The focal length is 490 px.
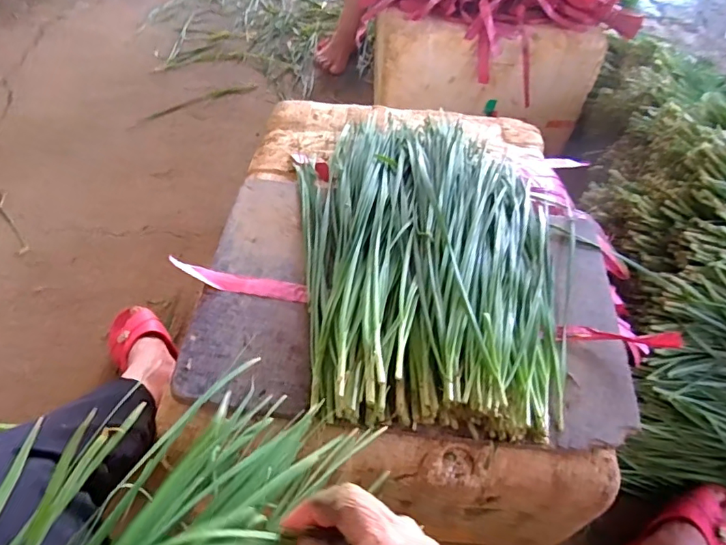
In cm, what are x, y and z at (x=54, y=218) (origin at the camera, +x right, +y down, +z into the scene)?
(-62.6, -11.0, 100.2)

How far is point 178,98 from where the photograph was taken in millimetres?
1261

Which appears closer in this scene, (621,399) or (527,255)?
(621,399)

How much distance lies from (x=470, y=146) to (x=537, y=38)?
44.4 cm

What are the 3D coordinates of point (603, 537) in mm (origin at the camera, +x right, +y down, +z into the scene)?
(327, 359, 671)

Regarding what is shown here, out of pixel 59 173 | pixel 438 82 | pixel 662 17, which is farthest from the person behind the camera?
pixel 662 17

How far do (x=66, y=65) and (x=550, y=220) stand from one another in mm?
1355

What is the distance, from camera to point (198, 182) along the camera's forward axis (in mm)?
1092

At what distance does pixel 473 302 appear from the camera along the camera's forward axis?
444mm

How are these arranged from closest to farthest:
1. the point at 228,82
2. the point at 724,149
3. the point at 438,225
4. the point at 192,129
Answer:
the point at 438,225 → the point at 724,149 → the point at 192,129 → the point at 228,82

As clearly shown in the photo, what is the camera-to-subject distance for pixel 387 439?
0.447m

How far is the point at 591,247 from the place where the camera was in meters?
0.577

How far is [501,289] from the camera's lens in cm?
46.6

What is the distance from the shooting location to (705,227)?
64.2cm

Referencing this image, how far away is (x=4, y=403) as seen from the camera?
0.754m

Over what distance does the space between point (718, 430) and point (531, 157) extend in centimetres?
44.0

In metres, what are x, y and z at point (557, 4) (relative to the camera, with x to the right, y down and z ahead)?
(0.372, -0.512, 0.945)

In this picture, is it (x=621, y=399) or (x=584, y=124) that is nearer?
(x=621, y=399)

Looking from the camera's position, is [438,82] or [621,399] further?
[438,82]

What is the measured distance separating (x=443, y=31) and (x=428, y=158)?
464 mm

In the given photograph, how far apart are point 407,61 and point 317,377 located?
719 mm

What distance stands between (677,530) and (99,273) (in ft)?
3.204

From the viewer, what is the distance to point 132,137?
1161mm
